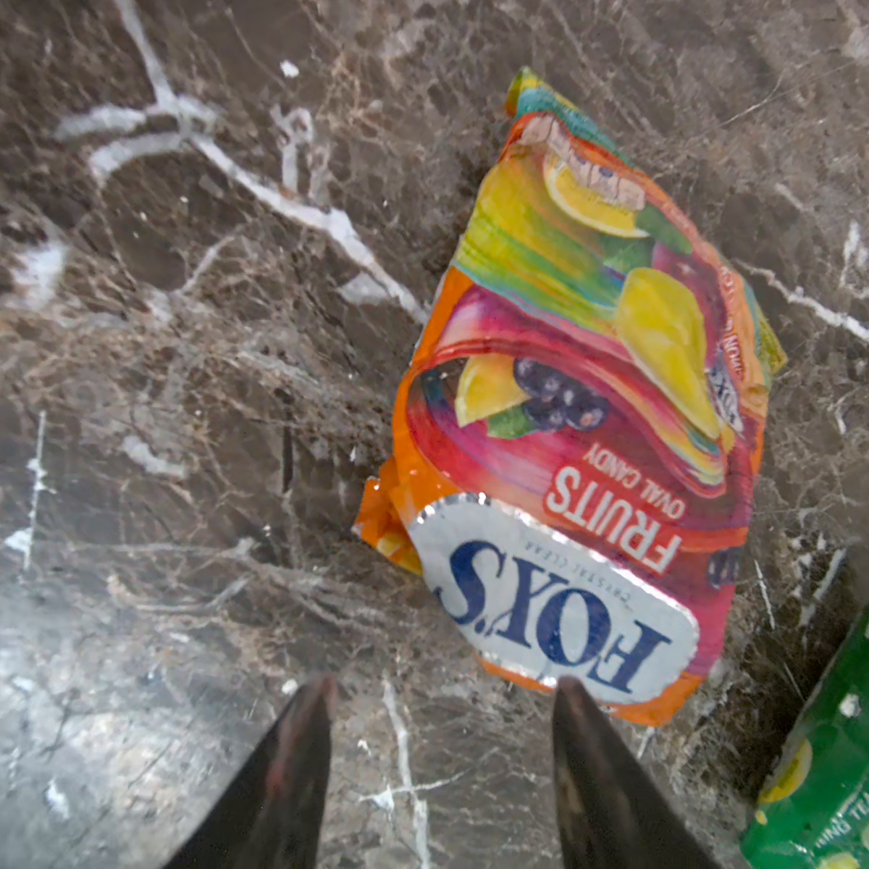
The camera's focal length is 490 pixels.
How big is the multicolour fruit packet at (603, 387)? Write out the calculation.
Real span ≈ 13.0 cm
Endpoints: (507, 678), (667, 195)
Span in the image = √((667 − 507)² + (678 − 195)²) = 509 px
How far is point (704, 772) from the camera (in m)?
0.192
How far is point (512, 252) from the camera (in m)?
0.117
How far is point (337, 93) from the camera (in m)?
0.132
